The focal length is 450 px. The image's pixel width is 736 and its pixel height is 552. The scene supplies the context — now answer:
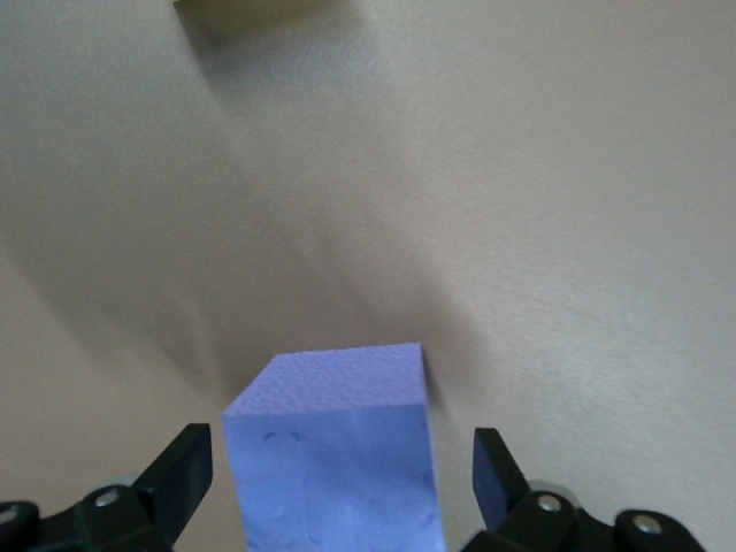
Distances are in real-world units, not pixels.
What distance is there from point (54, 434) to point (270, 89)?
17.5cm

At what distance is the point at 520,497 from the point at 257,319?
114 millimetres

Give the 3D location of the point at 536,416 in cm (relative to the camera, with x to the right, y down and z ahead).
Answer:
(6.6, 5.5, 17.9)

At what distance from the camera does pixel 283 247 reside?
174 mm

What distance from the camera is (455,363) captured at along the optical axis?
0.580ft

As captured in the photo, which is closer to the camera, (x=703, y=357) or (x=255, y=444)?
(x=255, y=444)

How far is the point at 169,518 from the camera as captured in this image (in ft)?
0.390

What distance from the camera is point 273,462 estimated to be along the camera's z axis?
120mm

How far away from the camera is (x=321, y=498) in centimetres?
12.1

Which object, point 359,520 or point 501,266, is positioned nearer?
point 359,520

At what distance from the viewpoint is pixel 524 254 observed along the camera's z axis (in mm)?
168

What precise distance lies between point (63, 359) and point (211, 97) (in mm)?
127

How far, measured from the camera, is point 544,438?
18.0 centimetres

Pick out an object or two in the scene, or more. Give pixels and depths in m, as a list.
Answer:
- purple block [334,454]: 0.119 m

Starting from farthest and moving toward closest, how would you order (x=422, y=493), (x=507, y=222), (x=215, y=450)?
1. (x=215, y=450)
2. (x=507, y=222)
3. (x=422, y=493)

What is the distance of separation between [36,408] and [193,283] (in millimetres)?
94

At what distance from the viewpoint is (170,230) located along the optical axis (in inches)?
6.95

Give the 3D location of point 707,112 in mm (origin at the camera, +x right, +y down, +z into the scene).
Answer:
(118, -59, 155)
